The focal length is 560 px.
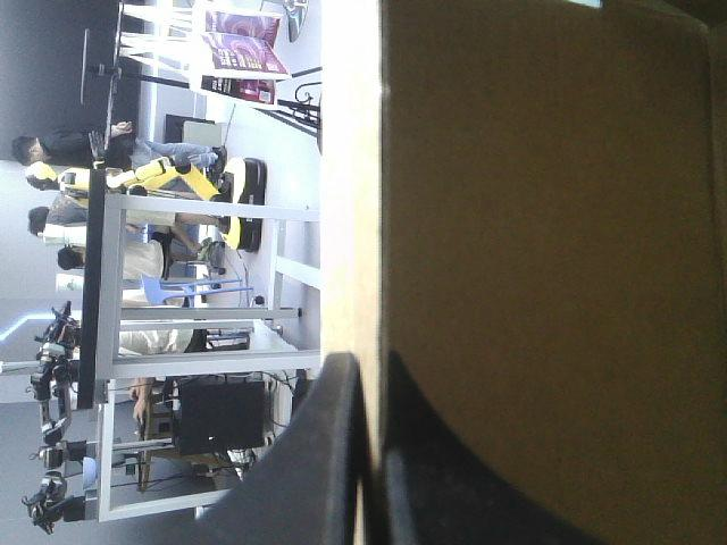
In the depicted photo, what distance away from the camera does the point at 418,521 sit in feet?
0.20

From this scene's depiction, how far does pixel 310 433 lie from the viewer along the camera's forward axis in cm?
8.5

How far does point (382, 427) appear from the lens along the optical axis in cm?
8.8

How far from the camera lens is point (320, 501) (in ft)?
0.22

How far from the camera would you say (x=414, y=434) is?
0.272 ft

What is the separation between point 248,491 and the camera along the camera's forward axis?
0.231 feet

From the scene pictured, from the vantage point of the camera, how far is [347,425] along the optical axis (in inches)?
3.44
